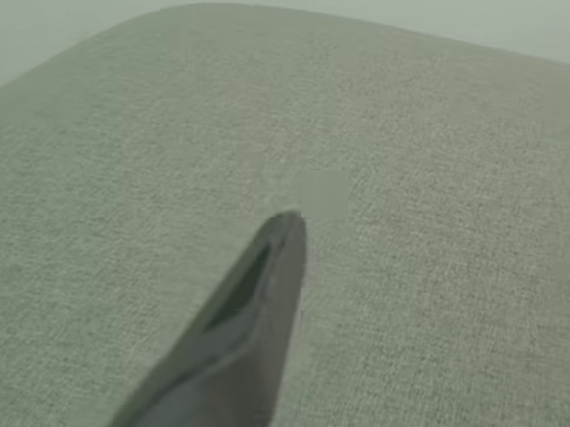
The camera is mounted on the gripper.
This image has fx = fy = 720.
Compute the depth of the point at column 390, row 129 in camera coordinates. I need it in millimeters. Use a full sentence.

The range from the camera to the point at column 390, row 129 is 352 millimetres.

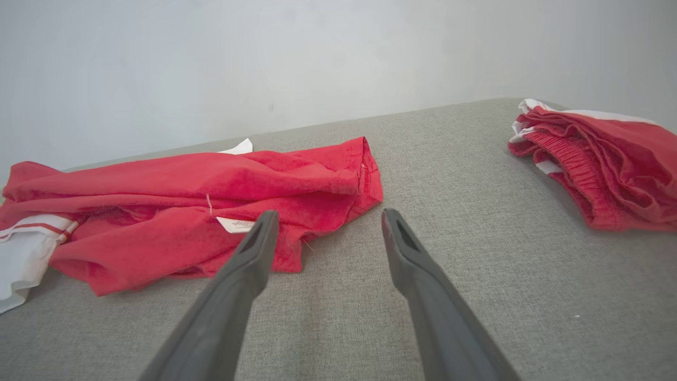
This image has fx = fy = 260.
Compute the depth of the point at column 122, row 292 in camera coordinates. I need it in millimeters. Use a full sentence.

The range from the camera to the point at column 122, row 292 is 190 millimetres.

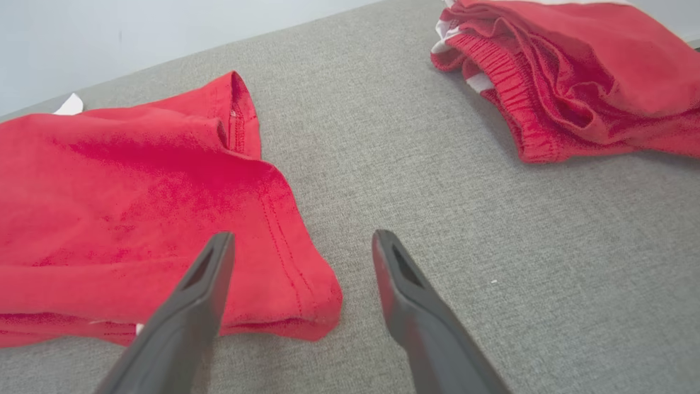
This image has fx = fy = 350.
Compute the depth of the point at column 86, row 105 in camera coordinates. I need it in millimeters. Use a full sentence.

The range from the camera to the point at column 86, row 105 is 306 millimetres.

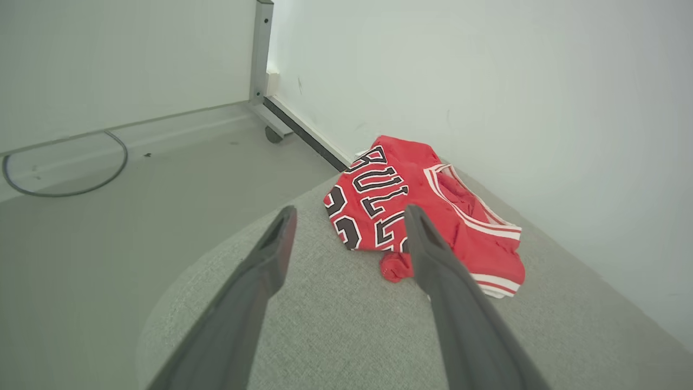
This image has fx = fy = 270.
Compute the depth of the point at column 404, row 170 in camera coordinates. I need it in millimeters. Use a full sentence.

The range from the camera to the point at column 404, row 170 is 325 millimetres.

